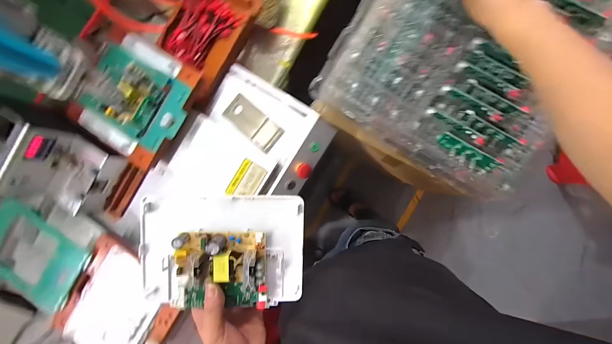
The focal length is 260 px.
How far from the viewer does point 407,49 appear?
0.470 meters

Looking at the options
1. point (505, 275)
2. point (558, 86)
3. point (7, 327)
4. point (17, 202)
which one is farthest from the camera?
point (505, 275)

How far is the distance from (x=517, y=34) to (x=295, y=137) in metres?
0.346

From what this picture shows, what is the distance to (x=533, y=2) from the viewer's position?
32.5 centimetres

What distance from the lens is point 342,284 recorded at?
0.325 m

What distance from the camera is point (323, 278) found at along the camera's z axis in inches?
14.13

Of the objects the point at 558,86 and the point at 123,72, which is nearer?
the point at 558,86

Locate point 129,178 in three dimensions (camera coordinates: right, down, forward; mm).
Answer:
(-338, 13, 501)

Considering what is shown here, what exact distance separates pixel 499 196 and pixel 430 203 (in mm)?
306

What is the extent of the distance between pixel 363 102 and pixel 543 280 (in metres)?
1.345

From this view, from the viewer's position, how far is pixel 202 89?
1.566 feet

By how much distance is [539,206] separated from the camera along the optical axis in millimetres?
1183

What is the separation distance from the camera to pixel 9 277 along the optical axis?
515 millimetres

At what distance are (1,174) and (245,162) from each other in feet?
1.118

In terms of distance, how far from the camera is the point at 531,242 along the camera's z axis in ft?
3.965

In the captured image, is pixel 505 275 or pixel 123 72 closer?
pixel 123 72

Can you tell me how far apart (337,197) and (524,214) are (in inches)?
34.11

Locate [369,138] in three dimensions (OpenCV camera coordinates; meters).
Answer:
(0.142, -0.076, 0.590)

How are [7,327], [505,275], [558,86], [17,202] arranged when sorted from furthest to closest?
[505,275] > [7,327] > [17,202] > [558,86]

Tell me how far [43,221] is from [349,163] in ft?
3.631

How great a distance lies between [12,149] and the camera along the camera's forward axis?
14.63 inches

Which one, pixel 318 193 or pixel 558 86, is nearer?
pixel 558 86

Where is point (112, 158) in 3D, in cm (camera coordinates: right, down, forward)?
(-34.8, -2.4, 47.1)
